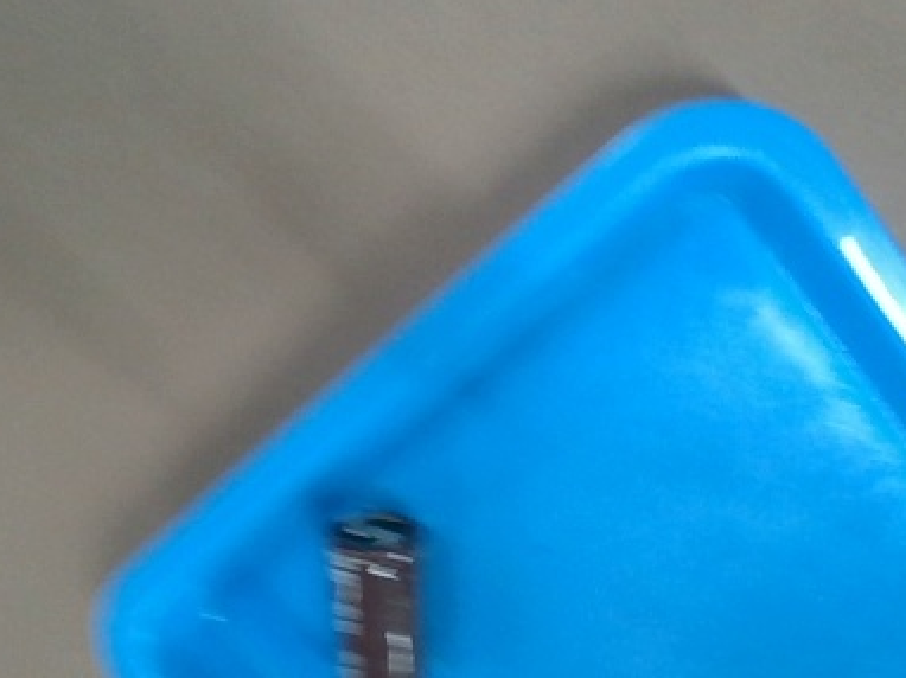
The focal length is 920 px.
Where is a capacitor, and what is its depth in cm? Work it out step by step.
Pixel: (380, 615)
Edges: (336, 619), (419, 617)
Apparent size = √((419 − 336)² + (619 − 617)²) = 83 px
Physical size ≈ 2.5 cm
Depth = focal length × physical size / apparent size = 920 × 2.5 / 83 = 27.7 cm
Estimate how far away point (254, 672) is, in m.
0.313
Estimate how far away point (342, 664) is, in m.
0.286
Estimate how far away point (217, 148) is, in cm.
26.2
